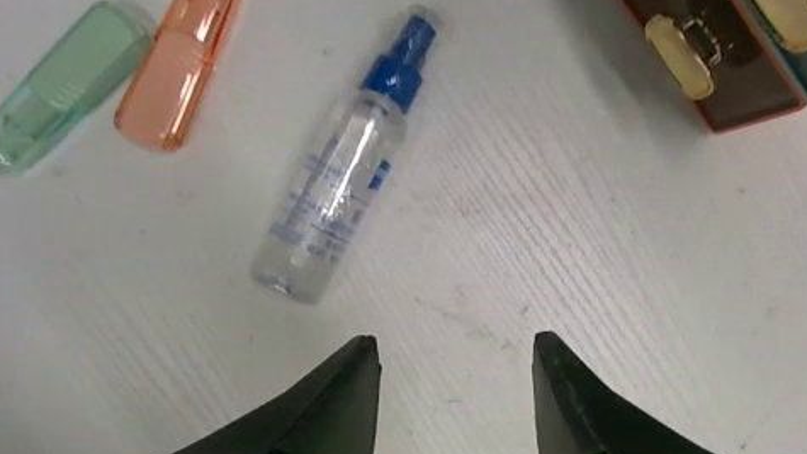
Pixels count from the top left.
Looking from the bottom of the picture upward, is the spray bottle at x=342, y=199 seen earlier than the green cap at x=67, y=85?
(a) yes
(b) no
(a)
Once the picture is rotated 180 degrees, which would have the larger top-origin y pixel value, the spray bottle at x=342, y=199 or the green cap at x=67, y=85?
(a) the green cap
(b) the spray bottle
(a)
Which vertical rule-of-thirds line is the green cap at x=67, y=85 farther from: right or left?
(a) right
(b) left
(a)
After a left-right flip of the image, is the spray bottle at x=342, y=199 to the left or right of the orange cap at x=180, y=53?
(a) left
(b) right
(a)
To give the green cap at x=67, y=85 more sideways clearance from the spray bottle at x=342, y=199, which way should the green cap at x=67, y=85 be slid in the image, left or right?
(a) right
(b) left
(b)
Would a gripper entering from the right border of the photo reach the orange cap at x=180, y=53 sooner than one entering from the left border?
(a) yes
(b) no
(b)
